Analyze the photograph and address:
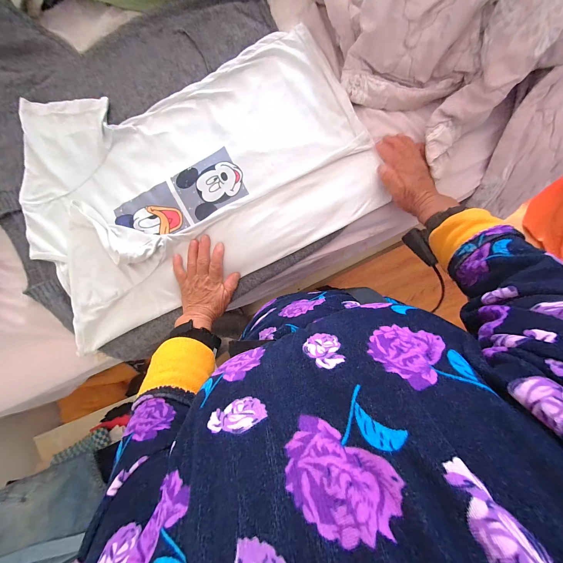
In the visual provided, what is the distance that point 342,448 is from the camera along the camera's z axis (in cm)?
13.9

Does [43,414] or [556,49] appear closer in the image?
[556,49]

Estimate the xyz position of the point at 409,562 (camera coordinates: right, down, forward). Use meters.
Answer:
(0.049, 0.109, 0.095)

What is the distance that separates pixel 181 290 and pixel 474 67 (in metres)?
0.60

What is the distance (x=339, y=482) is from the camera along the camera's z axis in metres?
0.12

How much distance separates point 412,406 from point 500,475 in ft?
0.14

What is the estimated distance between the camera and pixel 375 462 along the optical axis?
0.13m

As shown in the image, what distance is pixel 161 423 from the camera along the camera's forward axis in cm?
26.8

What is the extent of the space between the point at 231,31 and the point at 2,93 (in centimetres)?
41.9

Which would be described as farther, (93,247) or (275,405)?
(93,247)

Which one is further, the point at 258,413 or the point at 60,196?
the point at 60,196

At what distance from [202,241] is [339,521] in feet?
1.38

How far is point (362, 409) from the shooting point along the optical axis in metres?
0.15

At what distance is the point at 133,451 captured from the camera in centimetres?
24.0

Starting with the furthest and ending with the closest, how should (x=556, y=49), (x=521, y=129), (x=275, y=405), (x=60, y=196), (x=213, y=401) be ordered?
1. (x=60, y=196)
2. (x=521, y=129)
3. (x=556, y=49)
4. (x=213, y=401)
5. (x=275, y=405)

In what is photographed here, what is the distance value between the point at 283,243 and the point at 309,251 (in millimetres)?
53

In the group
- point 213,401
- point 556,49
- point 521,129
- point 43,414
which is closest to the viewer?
point 213,401

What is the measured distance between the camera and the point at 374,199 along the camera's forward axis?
439mm

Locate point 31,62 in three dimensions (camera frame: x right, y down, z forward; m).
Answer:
(-0.454, -0.397, 0.449)

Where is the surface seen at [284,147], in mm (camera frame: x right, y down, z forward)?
(5, -238, 437)

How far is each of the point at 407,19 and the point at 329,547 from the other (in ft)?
1.94

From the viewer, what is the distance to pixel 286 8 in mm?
468

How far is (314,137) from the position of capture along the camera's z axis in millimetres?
439
